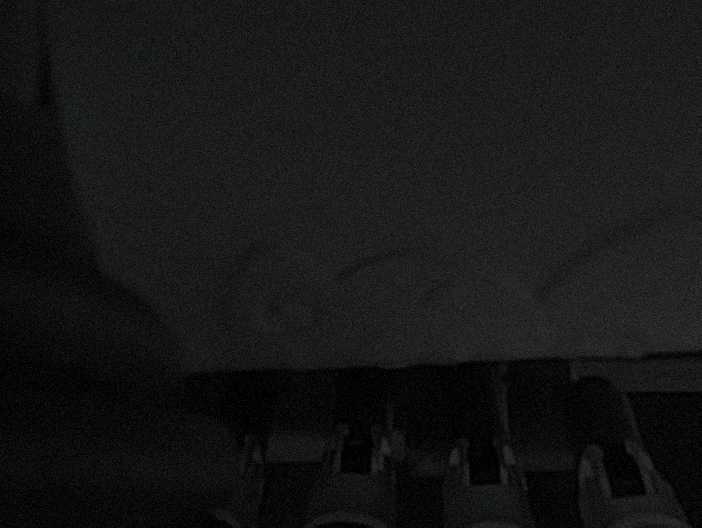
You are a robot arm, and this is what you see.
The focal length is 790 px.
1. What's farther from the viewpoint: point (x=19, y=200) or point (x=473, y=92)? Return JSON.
{"result": "point (x=473, y=92)"}
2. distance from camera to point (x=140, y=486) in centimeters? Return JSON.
{"result_cm": 6.4}
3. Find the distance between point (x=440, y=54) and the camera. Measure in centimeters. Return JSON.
{"result_cm": 9.1}
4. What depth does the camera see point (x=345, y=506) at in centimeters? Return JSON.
{"result_cm": 14.0}
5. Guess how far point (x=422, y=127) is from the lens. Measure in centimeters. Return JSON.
{"result_cm": 9.2}
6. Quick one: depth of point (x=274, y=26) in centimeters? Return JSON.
{"result_cm": 9.0}
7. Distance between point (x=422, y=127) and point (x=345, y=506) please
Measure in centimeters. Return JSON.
{"result_cm": 7.6}
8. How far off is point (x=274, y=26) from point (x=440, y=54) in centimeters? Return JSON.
{"result_cm": 2.0}
